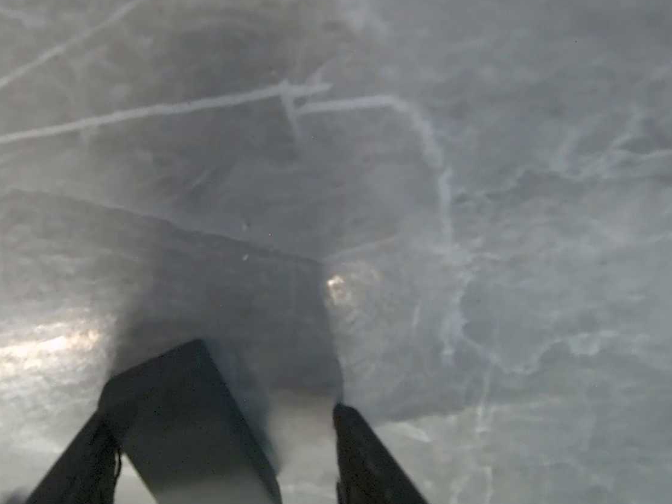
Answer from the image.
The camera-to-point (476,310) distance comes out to 108 mm.
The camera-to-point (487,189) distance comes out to 97 mm.
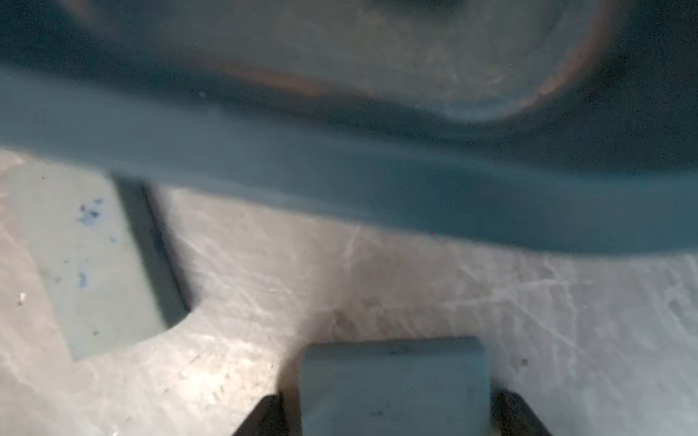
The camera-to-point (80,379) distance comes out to 109 mm.
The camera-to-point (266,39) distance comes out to 88 mm.
